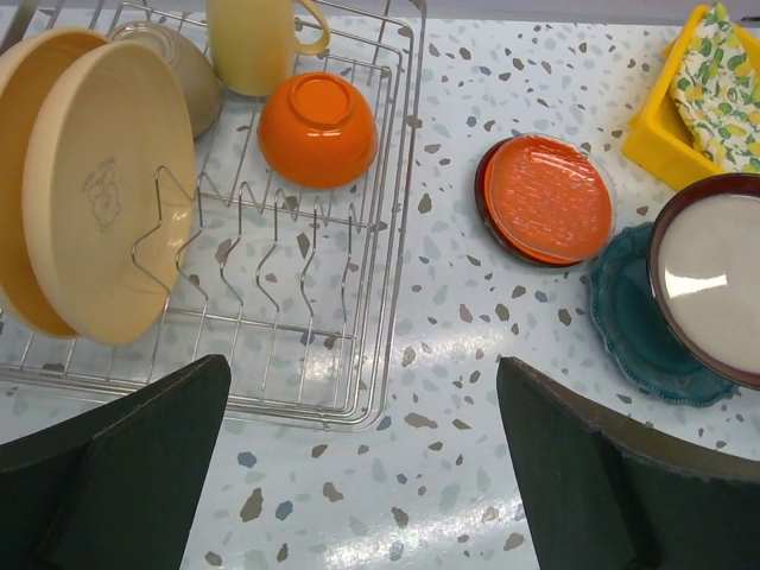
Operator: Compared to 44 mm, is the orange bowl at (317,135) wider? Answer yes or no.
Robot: Yes.
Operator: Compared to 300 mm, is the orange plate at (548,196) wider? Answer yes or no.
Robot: No.
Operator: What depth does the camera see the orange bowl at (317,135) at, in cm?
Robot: The depth is 40.1 cm.
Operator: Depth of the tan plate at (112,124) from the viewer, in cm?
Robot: Around 30.0 cm.
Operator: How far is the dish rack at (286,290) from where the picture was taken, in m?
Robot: Depth: 0.431 m.
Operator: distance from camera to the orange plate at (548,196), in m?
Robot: 0.504 m.
